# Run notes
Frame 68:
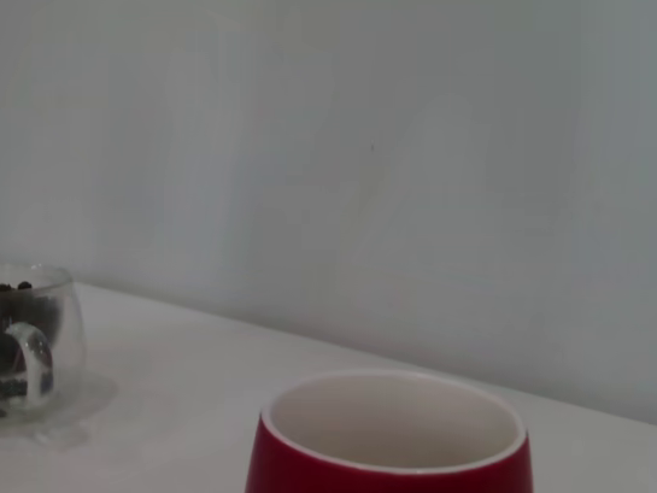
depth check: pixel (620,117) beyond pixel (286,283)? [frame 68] No
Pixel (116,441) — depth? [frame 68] 0.400 metres
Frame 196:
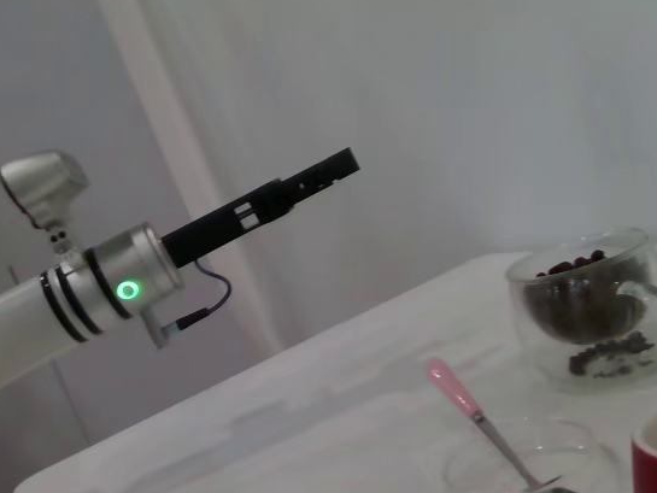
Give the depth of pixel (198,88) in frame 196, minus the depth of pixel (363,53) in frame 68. 0.990 metres
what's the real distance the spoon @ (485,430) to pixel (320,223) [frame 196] 0.924 metres
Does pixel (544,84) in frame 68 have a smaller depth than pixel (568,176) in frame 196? Yes
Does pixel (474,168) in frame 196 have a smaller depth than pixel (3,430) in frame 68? No
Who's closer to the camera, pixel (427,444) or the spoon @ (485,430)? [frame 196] The spoon @ (485,430)
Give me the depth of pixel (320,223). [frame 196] 1.304 metres
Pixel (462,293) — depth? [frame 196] 0.796 metres
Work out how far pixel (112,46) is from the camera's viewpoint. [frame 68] 0.655 metres
